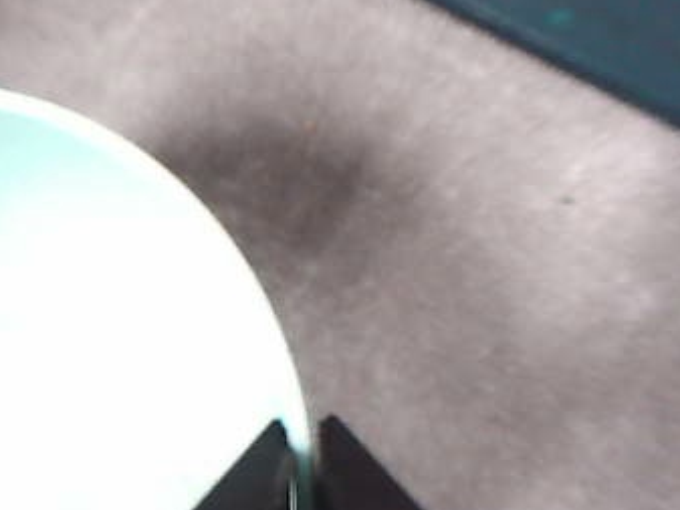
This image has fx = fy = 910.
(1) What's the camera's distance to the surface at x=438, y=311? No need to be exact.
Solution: 20 centimeters
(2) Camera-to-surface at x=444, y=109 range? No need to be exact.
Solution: 20 centimeters
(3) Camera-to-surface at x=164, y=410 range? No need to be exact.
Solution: 18 centimeters
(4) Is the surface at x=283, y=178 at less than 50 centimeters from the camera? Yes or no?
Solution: Yes
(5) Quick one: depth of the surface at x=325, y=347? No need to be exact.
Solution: 20 centimeters
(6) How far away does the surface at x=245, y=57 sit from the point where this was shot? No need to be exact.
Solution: 21 centimeters
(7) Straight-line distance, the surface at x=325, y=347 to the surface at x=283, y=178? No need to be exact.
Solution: 4 centimeters
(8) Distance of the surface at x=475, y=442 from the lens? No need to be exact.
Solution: 19 centimeters
